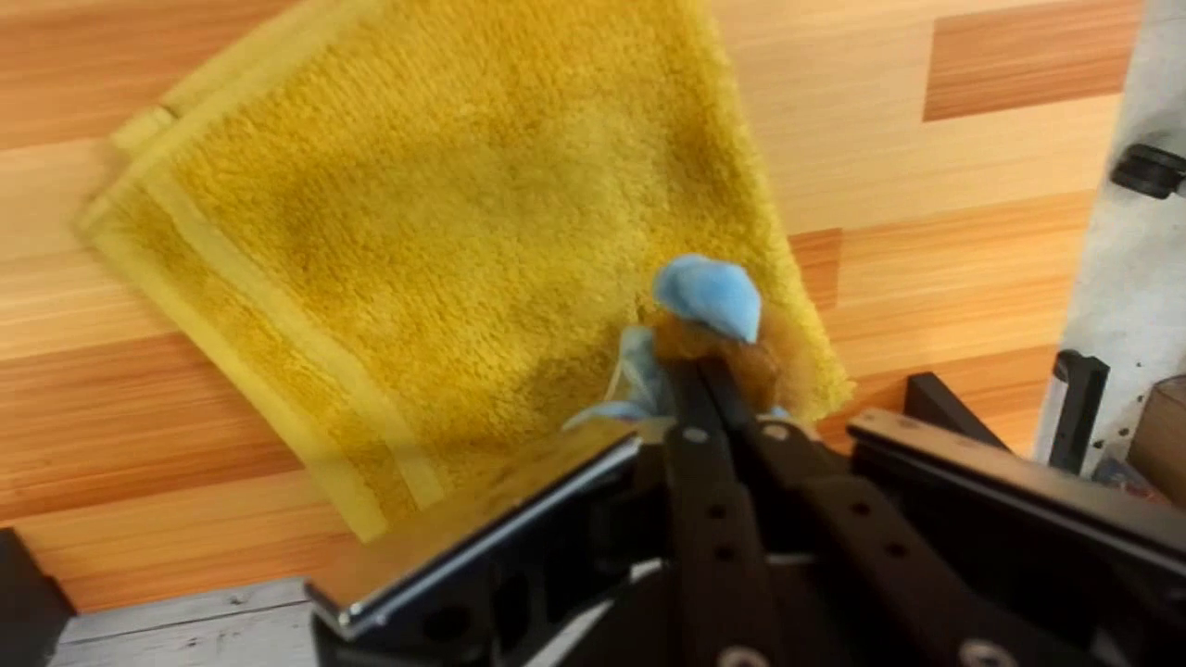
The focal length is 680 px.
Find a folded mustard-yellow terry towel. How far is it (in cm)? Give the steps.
Location: (501, 232)
Opposite edges: (167, 317), (758, 157)
Apparent span = sqrt((758 - 167)^2 + (317 - 157)^2) = 612 px
Actual span: about 18.0 cm
Distance from the camera = focal length * actual span / apparent span = 680 * 18.0 / 612 = 20.0 cm
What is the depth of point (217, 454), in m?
0.235
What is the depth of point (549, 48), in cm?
17.8
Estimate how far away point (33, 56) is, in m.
0.172
